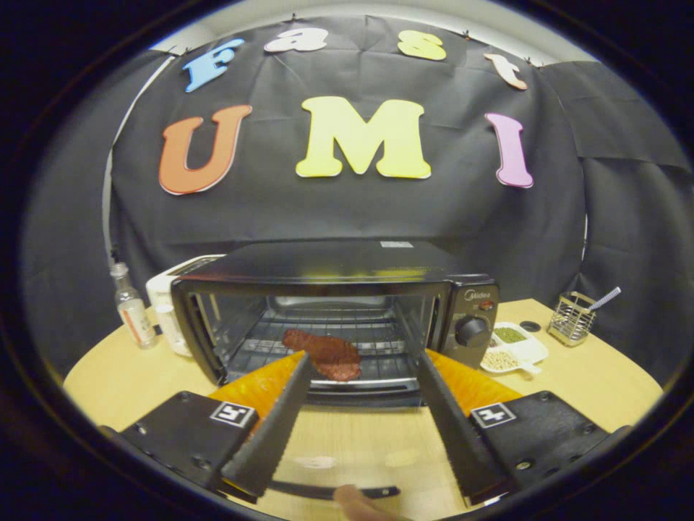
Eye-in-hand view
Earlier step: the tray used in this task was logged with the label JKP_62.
**Question:** Given point x=518, y=291 and the toaster oven at x=340, y=311, return the one farther from the camera.
**Answer:** point x=518, y=291

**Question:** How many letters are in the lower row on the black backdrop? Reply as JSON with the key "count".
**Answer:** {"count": 3}

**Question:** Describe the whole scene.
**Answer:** A two-jawed gripper with orange and black fingers reaches toward an open black toaster oven with a reddish-brown piece of what looks like meat on its rack. The oven sits on a light wooden table with a bottle, a white appliance, a divided dish and a metal wire holder around it. Behind it hangs a black cloth decorated with large colorful letters.

**Question:** Depth-wise, the white divided dish at x=514, y=349 or the point at x=472, y=331: which comes first?
**Answer:** point at x=472, y=331

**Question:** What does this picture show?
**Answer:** A fisheye view of a gripper in front of an open toaster oven holding a reddish-brown piece of food, with colorful letters on a black backdrop.

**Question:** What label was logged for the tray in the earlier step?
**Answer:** JKP_62

**Question:** What is the distance between the point at x=472, y=331 and the toaster oven at x=340, y=311, measured point to point, in cm? Leave out the unit.
**Answer:** 27.2

